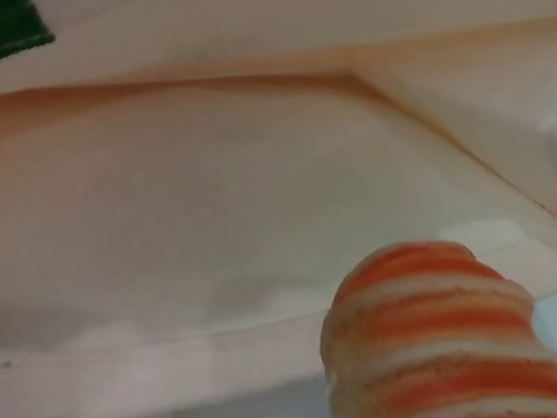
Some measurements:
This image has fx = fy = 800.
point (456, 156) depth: 0.37 m
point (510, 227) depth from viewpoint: 0.35 m
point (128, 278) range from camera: 0.34 m
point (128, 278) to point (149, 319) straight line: 0.02 m
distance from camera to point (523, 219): 0.35 m
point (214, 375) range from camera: 0.31 m
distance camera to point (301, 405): 0.34 m
